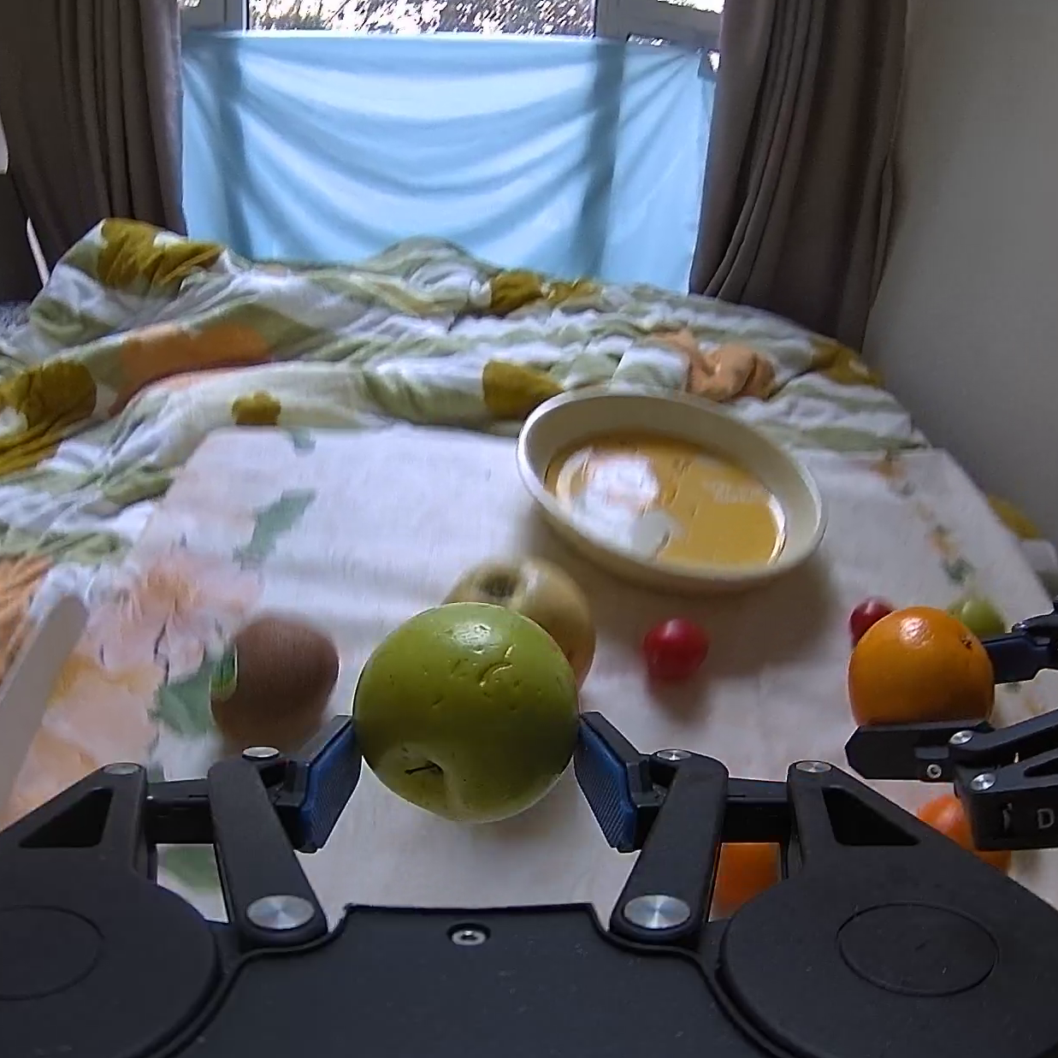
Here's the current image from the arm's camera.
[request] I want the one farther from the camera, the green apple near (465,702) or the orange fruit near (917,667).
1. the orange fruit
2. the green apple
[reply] 1
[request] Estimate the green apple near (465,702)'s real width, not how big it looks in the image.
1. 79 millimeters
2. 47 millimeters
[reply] 2
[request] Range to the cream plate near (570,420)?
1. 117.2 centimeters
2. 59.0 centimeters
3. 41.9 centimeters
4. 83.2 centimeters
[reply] 3
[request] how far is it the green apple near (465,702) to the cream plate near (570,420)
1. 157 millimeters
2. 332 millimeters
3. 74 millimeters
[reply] 2
